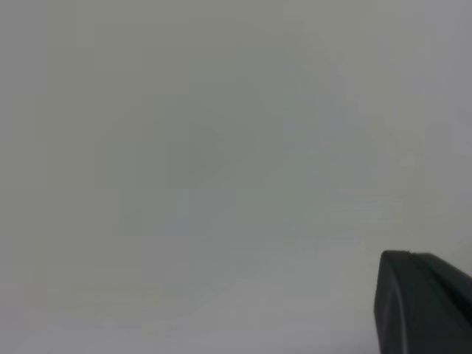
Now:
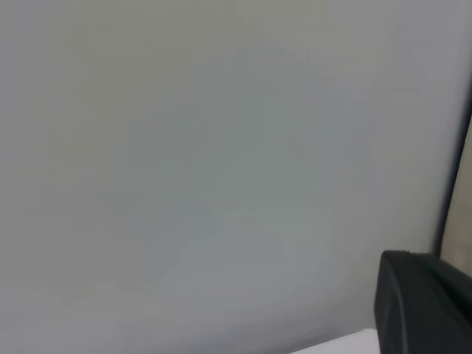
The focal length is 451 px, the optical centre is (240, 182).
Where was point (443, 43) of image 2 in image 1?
out of view
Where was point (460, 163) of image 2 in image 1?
out of view
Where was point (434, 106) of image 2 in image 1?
out of view
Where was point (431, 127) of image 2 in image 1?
out of view
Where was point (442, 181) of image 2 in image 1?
out of view
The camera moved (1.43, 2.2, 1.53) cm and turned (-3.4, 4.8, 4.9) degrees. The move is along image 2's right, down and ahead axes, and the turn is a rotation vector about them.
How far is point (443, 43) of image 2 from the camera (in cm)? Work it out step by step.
In image 1: out of view, so can't triangulate
Depth ≈ 72.4 cm
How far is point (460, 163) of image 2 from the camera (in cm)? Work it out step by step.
In image 1: out of view, so can't triangulate
Depth ≈ 89.2 cm
